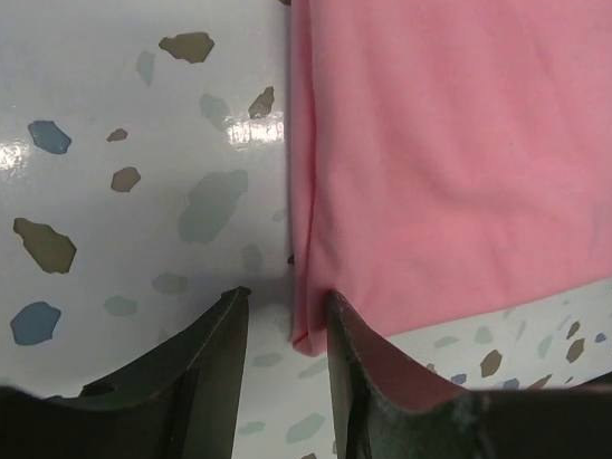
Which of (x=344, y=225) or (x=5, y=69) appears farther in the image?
(x=344, y=225)

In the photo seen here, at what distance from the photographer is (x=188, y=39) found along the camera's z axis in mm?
111

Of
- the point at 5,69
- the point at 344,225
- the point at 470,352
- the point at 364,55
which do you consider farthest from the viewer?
the point at 470,352

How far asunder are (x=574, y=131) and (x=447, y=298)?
8.4cm

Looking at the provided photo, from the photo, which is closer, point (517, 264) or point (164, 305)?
point (164, 305)

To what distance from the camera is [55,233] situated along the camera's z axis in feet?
0.391

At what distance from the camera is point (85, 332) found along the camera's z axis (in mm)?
135

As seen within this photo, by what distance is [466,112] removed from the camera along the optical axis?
0.145 metres

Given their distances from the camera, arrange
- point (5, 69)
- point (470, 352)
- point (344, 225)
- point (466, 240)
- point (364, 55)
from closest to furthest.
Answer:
point (5, 69) < point (364, 55) < point (344, 225) < point (466, 240) < point (470, 352)

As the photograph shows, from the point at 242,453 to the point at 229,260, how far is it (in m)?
0.097

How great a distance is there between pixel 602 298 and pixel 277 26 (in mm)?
239

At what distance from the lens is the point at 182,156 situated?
124 millimetres

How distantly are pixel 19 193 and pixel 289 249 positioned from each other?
0.264 ft

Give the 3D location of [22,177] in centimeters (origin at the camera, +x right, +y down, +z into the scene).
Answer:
(-7.2, -1.3, 11.0)

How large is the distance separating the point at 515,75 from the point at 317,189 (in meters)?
0.080

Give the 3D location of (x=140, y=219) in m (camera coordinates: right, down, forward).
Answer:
(-0.048, -0.003, 0.127)

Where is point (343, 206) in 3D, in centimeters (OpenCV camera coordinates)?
(1.2, -0.8, 14.1)

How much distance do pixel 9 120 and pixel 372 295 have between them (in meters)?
0.124

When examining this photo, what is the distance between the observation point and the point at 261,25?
0.116 meters

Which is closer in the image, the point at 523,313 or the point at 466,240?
the point at 466,240

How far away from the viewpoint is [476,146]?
0.152m

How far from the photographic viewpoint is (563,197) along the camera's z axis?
18.2 cm

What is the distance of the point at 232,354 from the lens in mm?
117
